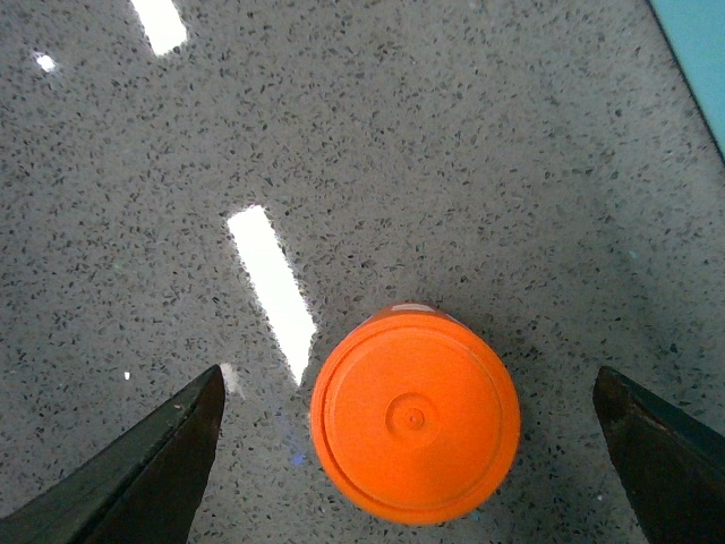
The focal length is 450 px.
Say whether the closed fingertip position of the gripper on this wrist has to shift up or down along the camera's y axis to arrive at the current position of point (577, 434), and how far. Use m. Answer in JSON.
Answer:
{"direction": "down", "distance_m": 0.036}

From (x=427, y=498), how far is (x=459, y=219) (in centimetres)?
10.7

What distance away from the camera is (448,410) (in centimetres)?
9.5

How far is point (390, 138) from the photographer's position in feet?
0.58

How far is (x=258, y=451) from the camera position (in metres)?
0.18

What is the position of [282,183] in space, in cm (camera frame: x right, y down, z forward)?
(-3.2, -3.8, 18.0)

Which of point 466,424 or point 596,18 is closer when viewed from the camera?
point 466,424

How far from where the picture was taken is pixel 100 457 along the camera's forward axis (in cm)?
6.9

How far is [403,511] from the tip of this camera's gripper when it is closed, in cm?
2.8

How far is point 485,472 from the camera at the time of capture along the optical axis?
0.307 feet

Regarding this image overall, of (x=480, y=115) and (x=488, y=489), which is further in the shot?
(x=480, y=115)

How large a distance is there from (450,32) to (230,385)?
0.540 feet

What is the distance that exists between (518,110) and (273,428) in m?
0.16

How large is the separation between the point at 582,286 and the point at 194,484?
147 mm

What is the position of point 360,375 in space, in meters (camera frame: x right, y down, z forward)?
(-0.001, 0.021, 0.097)

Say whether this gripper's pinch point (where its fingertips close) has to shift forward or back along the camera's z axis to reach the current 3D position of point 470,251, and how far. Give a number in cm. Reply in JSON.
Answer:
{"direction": "forward", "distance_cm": 7.2}

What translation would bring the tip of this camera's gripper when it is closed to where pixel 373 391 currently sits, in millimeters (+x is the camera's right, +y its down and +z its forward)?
(-6, 2, -3)

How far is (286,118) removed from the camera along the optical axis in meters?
0.18

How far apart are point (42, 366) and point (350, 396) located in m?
0.16

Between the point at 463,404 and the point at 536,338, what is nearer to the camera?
the point at 463,404

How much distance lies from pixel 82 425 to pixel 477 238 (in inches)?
6.92

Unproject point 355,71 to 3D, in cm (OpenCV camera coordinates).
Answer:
(-0.3, -8.2, 18.0)

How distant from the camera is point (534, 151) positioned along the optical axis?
172 millimetres

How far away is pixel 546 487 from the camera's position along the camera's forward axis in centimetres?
16.7

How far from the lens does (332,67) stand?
180 mm
